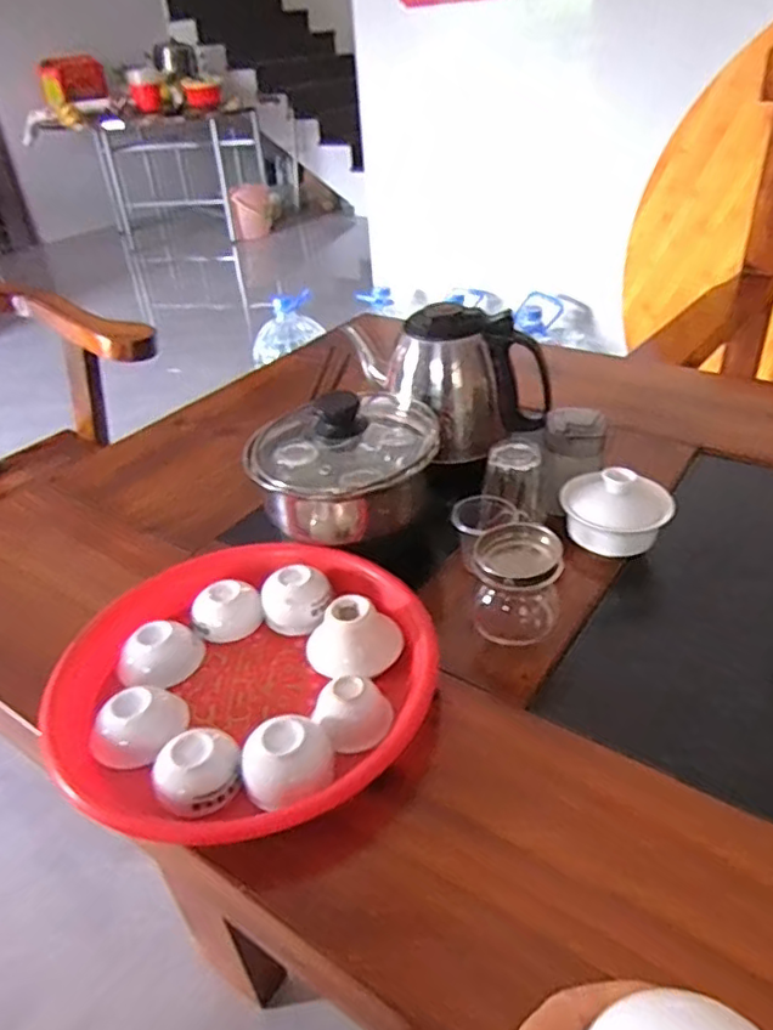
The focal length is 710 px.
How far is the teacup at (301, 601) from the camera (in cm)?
54.9
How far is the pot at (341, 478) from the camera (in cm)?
63.0
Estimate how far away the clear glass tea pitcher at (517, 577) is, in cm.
52.1
